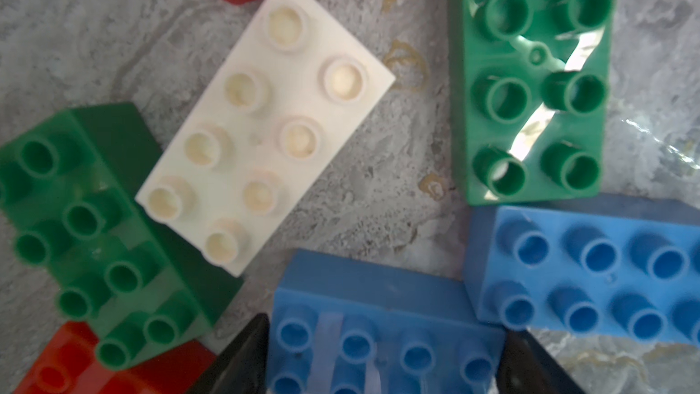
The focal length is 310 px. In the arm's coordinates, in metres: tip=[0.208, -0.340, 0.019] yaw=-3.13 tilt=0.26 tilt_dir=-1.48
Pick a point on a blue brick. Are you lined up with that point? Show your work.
Blue brick: at (365, 295)
Where the gripper would land: (383, 324)
Gap right in the picture ≈ -0.005 m
Gap up in the picture ≈ 0.016 m
Picture right, in the arm's axes = (cos(yaw), sin(yaw)) = (cos(-3.13), sin(-3.13)) = (-1.000, -0.012)
Picture up, in the arm's axes = (-sin(yaw), cos(yaw)) = (0.012, -1.000)
Move = gap right · picture right + gap up · picture up = -0.005 · (-1.000, -0.012) + 0.016 · (0.012, -1.000) = (0.005, -0.016) m
Target = tip + move = (0.208, -0.340) + (0.005, -0.016) = (0.213, -0.356) m
Distance to move = √(0.005² + (-0.016)²) = 0.017 m
Lined up (within 0.02 m)? 0.017 < 0.02, so yes
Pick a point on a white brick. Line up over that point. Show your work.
White brick: at (261, 120)
Where the gripper would land: (383, 324)
Gap right in the picture ≈ -0.027 m
Gap up in the picture ≈ 0.061 m
Picture right, in the arm's axes = (cos(yaw), sin(yaw)) = (cos(-3.13), sin(-3.13)) = (-1.000, -0.012)
Picture up, in the arm's axes = (-sin(yaw), cos(yaw)) = (0.012, -1.000)
Move = gap right · picture right + gap up · picture up = -0.027 · (-1.000, -0.012) + 0.061 · (0.012, -1.000) = (0.028, -0.061) m
Target = tip + move = (0.208, -0.340) + (0.028, -0.061) = (0.236, -0.401) m
Distance to move = √(0.028² + (-0.061)²) = 0.067 m
Lined up to begin with (within 0.02 m)? 0.067 ≥ 0.02, so no
